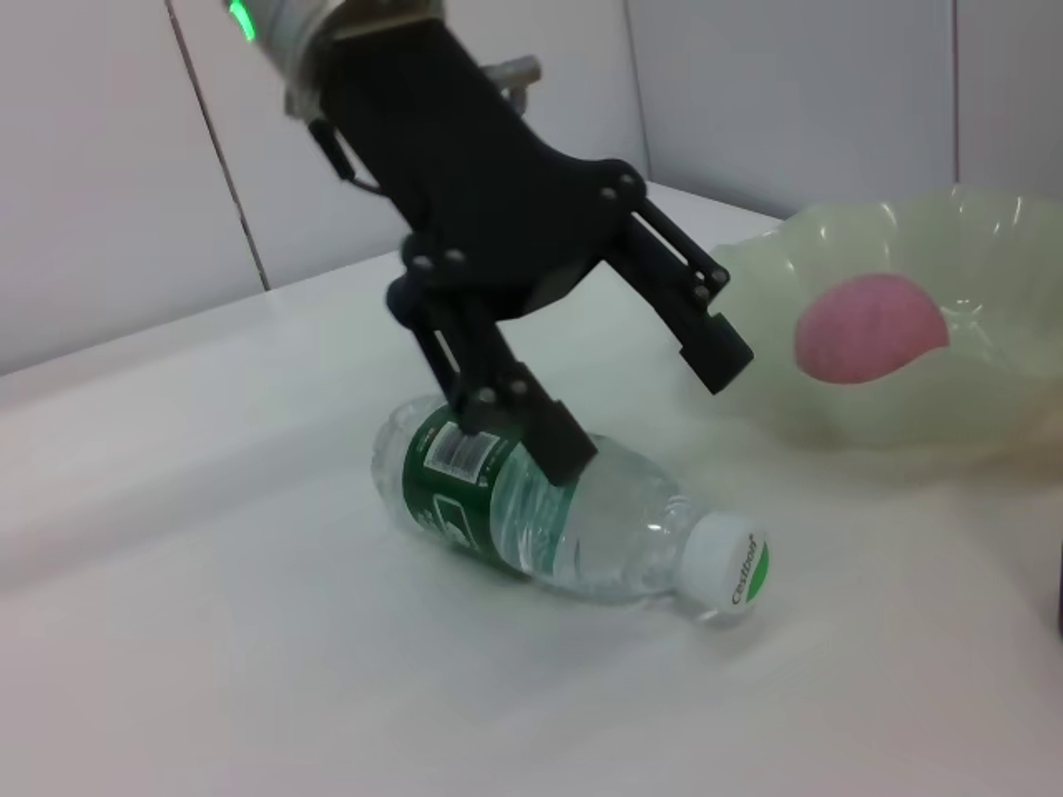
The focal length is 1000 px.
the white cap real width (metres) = 0.029
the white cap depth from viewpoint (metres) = 0.330
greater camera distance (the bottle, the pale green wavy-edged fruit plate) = pale green wavy-edged fruit plate
